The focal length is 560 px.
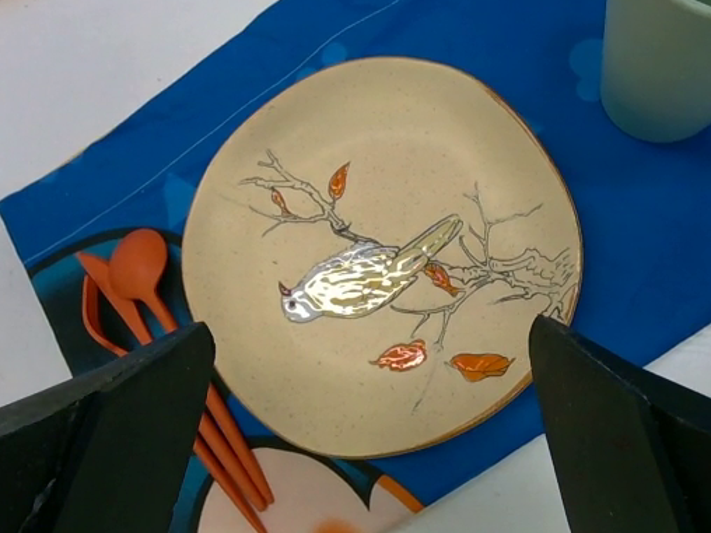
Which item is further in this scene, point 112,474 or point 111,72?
point 111,72

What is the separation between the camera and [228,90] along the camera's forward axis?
0.332 meters

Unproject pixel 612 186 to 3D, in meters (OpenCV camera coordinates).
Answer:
(0.129, -0.040, 0.270)

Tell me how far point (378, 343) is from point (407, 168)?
0.093m

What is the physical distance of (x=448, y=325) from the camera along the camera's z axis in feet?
0.893

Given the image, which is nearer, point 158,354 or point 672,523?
point 672,523

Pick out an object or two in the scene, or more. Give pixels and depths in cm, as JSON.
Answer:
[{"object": "plate", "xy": [358, 175], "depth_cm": 29.8}]

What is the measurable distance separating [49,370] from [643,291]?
33.6cm

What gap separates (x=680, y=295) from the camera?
25.2cm

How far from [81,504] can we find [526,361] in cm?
19.9

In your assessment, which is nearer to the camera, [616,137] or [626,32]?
[626,32]

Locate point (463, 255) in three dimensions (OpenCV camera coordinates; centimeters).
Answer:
(5.5, -0.6, 27.6)

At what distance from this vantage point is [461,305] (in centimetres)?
27.2

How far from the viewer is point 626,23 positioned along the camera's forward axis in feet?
0.630

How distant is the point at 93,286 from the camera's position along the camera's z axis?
33.4 cm

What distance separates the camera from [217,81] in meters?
0.335

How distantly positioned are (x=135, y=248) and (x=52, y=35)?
0.581 ft

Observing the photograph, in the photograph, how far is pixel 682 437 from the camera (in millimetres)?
68
